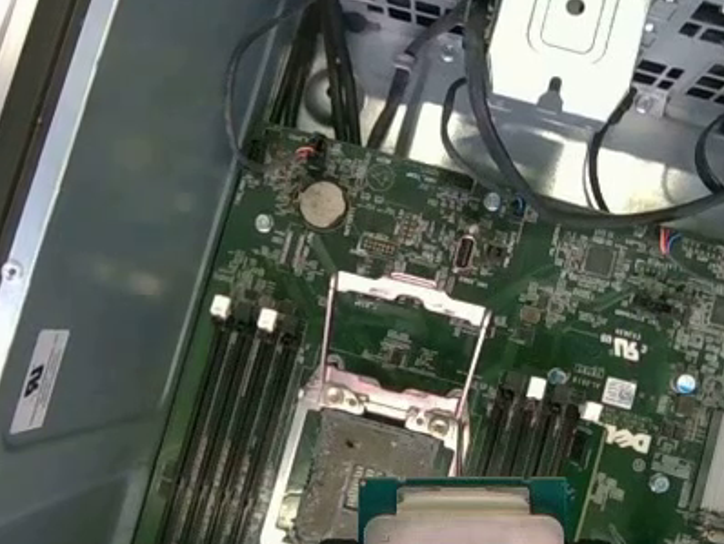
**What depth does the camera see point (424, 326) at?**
31.2 cm

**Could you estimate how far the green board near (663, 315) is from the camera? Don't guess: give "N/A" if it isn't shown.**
30.1 cm

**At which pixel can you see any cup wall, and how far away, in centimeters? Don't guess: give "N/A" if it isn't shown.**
N/A

